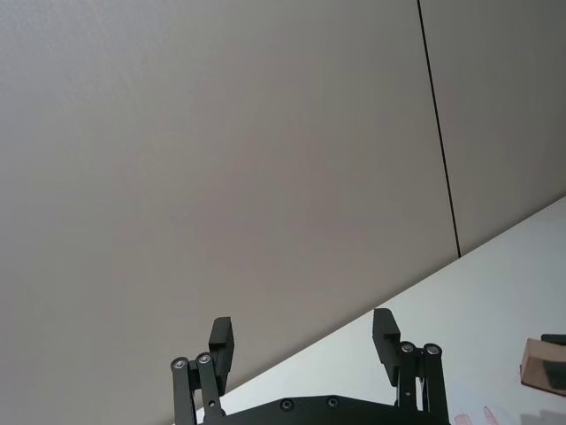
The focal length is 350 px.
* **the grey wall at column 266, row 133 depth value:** 37.9 cm
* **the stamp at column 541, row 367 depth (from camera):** 23.4 cm
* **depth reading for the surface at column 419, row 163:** 47.5 cm
